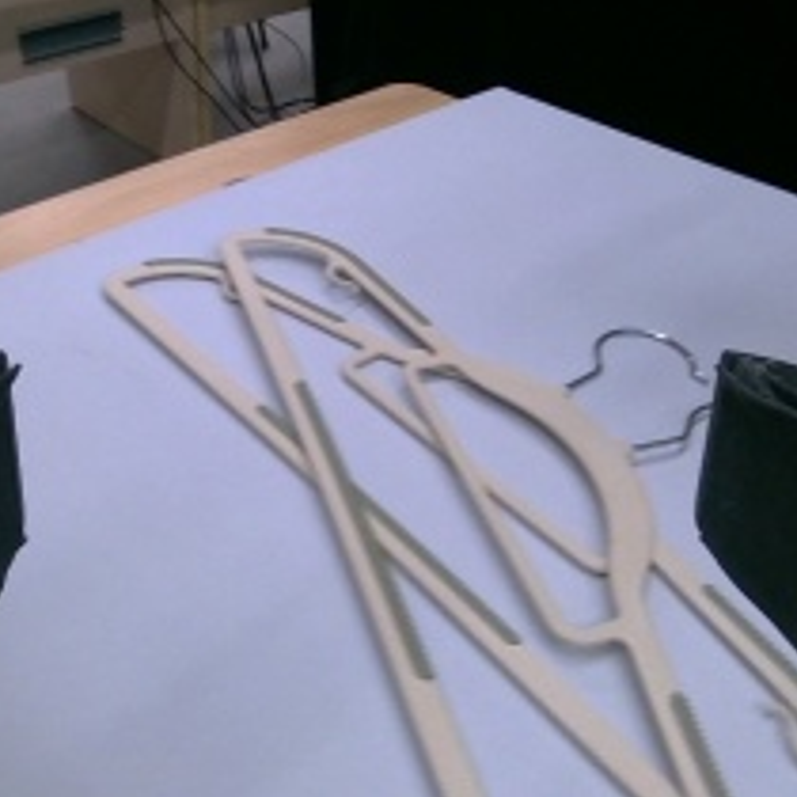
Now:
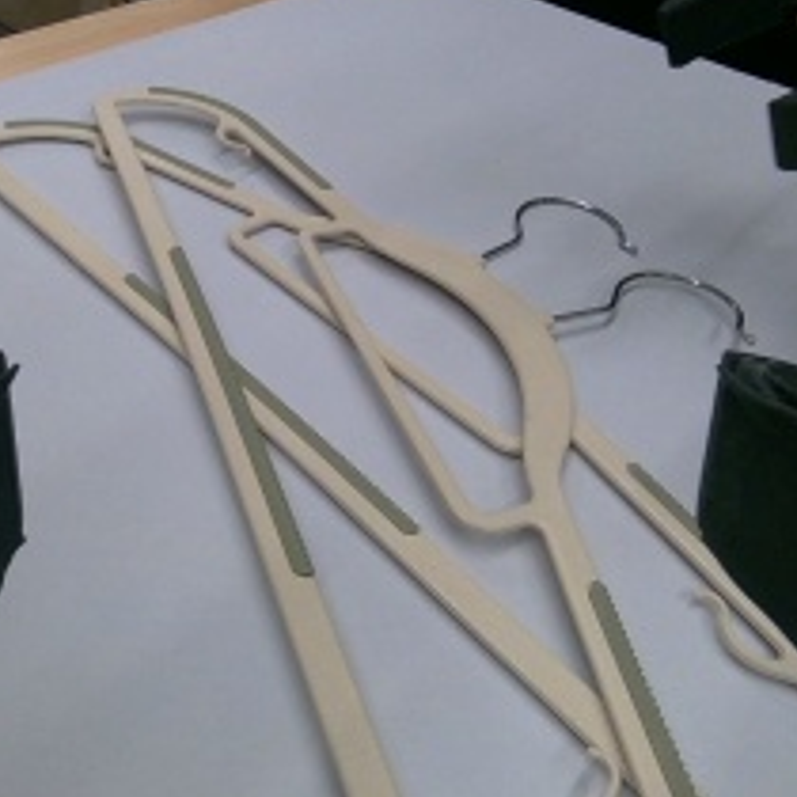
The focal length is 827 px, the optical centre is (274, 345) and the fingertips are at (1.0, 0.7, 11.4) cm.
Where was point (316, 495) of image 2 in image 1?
[432, 607]
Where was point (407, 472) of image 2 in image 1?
[508, 588]
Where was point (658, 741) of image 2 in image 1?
out of view
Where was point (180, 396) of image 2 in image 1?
[309, 515]
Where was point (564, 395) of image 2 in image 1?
[643, 518]
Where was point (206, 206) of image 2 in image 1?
[320, 339]
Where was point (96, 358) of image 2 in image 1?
[237, 480]
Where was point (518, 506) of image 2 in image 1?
[606, 622]
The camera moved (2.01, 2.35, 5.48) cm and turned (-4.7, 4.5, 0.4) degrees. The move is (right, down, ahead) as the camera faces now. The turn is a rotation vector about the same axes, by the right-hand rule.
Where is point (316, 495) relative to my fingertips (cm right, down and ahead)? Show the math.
Same point in image 1: (432, 607)
Lens distortion: small
Without the rotation = (432, 607) rotated by (4.7, -4.5, -0.4) degrees = (364, 531)
Shift in x = 364 - 316 = 48 px
Pixels from centre = 364 - 274 = 90 px
Depth = (focal length · move right - pixels from centre · move ahead) / shift = (827 · 2.01 - 90 · 5.48) / 48 = (1662.27 - 493.2) / 48 = 1169.07 / 48 = 24.4 cm
Right of the camera = (x - centre x) · depth / focal length = (316 - 274) · 24.4 / 827 = 1.2 cm
Down from the camera = (y - centre y) · depth / focal length = (495 - 345) · 24.4 / 827 = 4.4 cm
From the fingertips = (right, down, depth) - fingertips = (1.2, 4.4, 24.4) - (1.0, 0.7, 11.4) = (0.2, 3.7, 13.0) cm
Is that point where the fingertips would close? no
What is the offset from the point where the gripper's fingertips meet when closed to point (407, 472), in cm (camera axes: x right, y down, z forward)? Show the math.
Same point in image 1: (508, 588)
Lens distortion: small
Without the rotation = (508, 588) rotated by (4.7, -4.5, -0.4) degrees = (437, 511)
Shift in y = 511 - 472 = 39 px
Pixels from centre = 511 - 345 = 166 px
Depth = (focal length · move down - pixels from centre · move ahead) / shift = (827 · 2.35 - 166 · 5.48) / 39 = (1943.45 - 909.68) / 39 = 1033.77 / 39 = 26.5 cm
Right of the camera = (x - centre x) · depth / focal length = (407 - 274) · 26.5 / 827 = 4.3 cm
Down from the camera = (y - centre y) · depth / focal length = (472 - 345) · 26.5 / 827 = 4.1 cm
From the fingertips = (right, down, depth) - fingertips = (4.3, 4.1, 26.5) - (1.0, 0.7, 11.4) = (3.3, 3.4, 15.1) cm
Is that point where the fingertips would close? no
